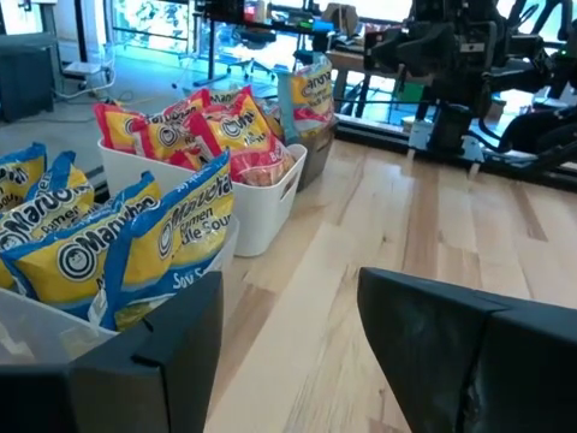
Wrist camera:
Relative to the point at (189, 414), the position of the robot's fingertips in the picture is higher.
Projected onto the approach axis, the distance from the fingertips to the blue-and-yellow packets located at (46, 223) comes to 138 millimetres.
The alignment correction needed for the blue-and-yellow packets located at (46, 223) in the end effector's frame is 145 millimetres to the left and 32 millimetres down.
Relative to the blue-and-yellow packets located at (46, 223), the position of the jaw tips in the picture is lower.
